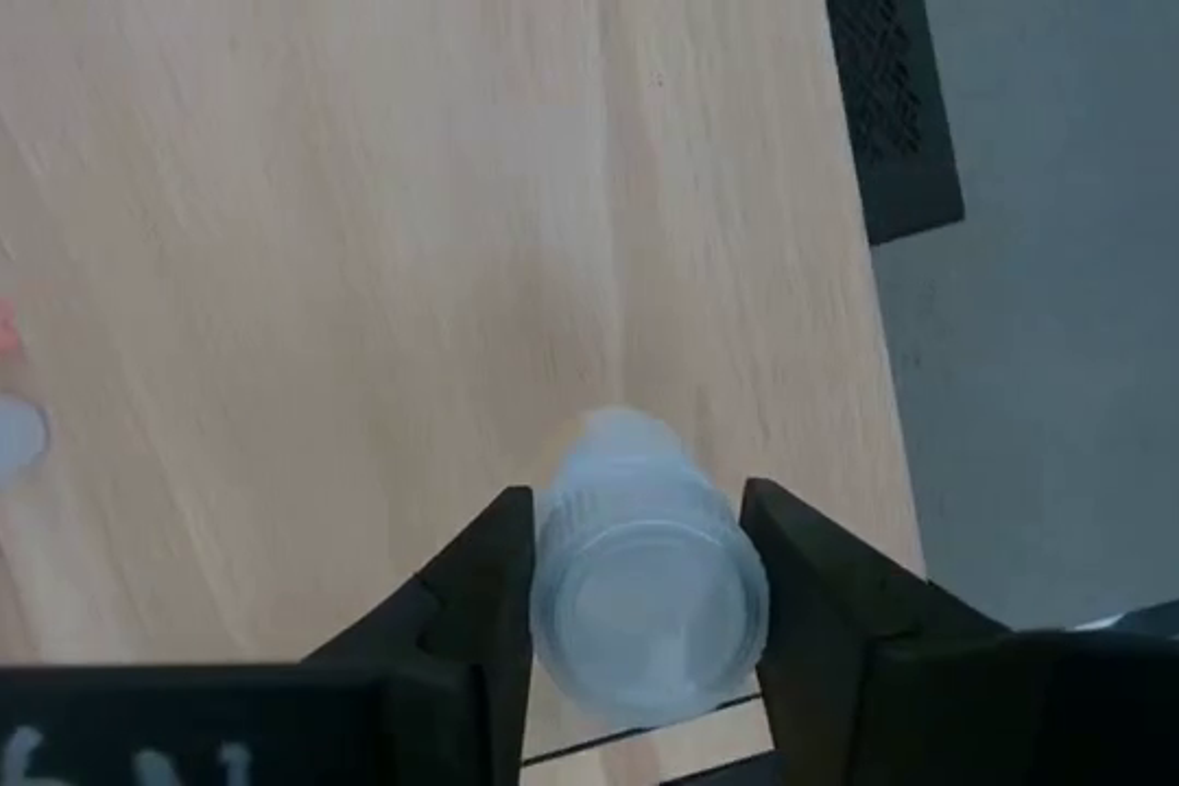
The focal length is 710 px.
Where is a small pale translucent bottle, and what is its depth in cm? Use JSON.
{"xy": [645, 590], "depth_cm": 8.3}
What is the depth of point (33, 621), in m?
0.304
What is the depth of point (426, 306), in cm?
16.4
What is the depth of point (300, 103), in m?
0.157
